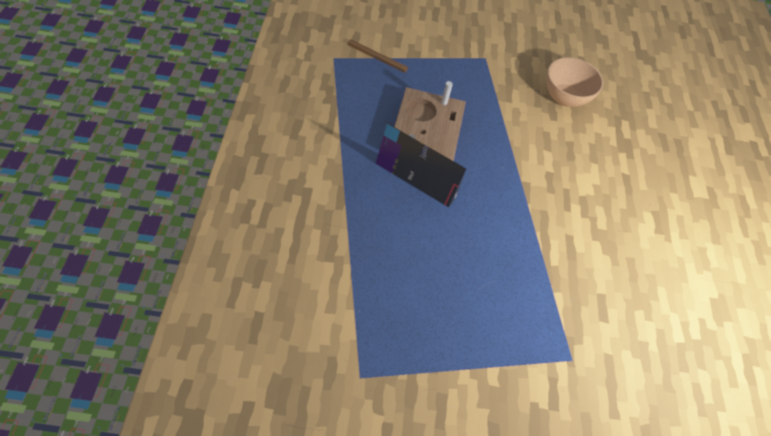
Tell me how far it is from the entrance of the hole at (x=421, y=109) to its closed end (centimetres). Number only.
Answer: 1.4
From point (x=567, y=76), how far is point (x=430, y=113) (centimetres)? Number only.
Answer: 26.0
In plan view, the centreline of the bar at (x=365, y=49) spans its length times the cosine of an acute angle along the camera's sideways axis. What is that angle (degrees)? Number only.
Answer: 30
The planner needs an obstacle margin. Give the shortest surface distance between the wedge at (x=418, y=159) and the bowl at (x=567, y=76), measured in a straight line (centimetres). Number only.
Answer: 25.5
